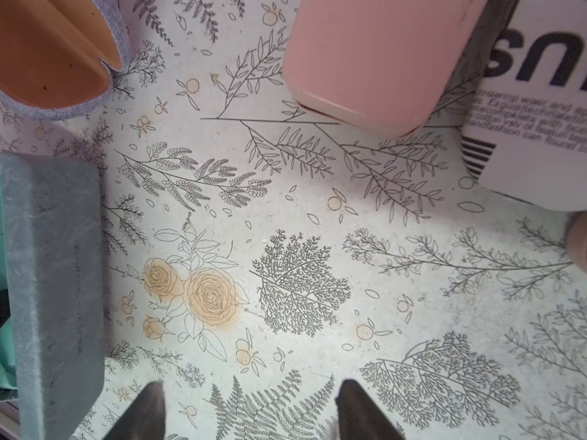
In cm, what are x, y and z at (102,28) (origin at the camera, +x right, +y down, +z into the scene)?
(-11.1, -10.4, 16.5)

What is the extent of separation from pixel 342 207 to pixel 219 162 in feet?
0.26

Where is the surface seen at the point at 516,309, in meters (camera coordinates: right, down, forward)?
(0.113, 0.044, 0.174)

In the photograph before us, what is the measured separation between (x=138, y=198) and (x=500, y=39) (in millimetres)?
207

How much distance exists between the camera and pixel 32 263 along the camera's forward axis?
151 mm

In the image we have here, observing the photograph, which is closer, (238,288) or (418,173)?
(418,173)

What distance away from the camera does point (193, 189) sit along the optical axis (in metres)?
0.19

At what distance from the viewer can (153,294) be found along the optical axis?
0.681 ft

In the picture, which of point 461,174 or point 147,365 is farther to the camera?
point 147,365

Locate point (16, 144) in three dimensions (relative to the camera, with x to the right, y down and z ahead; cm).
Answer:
(-21.8, -5.6, 21.0)

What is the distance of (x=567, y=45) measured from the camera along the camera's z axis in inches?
5.02

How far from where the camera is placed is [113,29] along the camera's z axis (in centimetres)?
15.6

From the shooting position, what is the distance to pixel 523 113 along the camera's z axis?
5.30 inches

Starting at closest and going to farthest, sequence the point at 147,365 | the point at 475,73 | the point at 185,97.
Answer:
1. the point at 475,73
2. the point at 185,97
3. the point at 147,365

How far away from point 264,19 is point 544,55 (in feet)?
0.42

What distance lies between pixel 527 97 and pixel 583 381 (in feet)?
0.45

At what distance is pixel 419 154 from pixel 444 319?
0.281ft

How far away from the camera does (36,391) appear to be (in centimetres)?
15.8

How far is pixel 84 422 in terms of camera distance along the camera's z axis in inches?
9.32

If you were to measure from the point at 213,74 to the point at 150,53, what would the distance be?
46 mm

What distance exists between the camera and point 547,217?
0.17 metres

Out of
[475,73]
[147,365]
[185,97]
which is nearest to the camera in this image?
[475,73]

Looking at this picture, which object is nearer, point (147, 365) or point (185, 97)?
point (185, 97)
